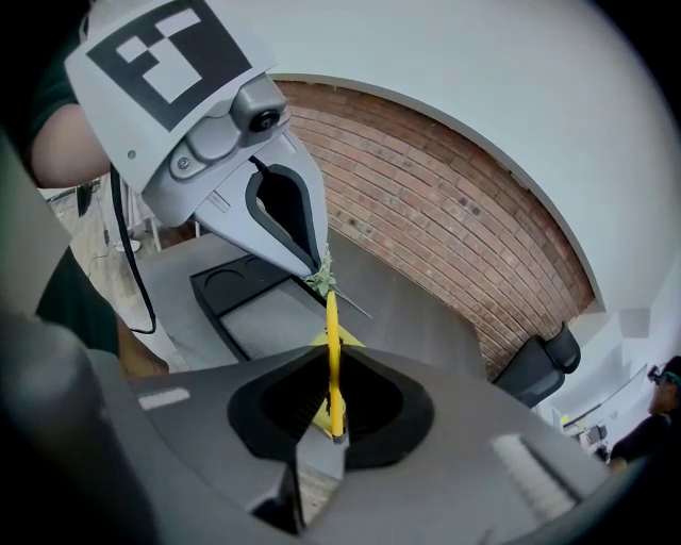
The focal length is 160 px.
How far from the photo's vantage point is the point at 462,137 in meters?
0.448

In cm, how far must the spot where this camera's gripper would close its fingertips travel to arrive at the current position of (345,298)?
40.0

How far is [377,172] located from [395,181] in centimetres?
9.4

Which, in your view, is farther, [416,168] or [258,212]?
[416,168]

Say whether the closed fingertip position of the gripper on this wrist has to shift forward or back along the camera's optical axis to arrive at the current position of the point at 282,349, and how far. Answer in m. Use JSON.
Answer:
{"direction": "forward", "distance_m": 0.156}

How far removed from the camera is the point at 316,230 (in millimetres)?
132

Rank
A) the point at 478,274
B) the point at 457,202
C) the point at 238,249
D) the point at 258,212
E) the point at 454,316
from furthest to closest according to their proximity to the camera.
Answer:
the point at 454,316 > the point at 478,274 > the point at 457,202 > the point at 238,249 > the point at 258,212

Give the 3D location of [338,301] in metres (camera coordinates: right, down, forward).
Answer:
(0.002, 0.105, 0.496)

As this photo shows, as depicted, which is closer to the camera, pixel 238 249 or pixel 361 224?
pixel 238 249

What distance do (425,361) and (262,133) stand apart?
617 millimetres

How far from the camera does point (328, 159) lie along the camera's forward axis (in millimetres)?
736

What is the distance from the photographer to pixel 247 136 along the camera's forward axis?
0.073 metres

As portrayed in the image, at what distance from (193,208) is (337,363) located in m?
0.135

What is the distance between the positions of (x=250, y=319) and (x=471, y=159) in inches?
36.15

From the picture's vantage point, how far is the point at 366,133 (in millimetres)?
609

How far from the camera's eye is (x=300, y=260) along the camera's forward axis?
0.422 ft

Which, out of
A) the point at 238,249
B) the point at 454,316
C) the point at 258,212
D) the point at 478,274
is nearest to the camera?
the point at 258,212

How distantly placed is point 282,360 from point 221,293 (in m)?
0.275

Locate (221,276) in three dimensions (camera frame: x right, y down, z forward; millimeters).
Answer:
(-243, 17, 294)

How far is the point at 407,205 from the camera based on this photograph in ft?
2.231

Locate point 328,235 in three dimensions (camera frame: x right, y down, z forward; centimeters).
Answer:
(-5.1, -16.2, 79.5)

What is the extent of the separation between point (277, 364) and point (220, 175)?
109mm

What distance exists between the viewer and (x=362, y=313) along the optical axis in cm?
49.5

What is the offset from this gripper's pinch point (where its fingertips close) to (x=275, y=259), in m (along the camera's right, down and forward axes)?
(-0.040, -0.060, 0.008)

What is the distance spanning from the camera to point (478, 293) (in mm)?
668

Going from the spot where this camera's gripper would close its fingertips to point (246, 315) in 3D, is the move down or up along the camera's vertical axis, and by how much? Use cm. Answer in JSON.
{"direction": "down", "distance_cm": 3.9}

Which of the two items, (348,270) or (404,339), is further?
(348,270)
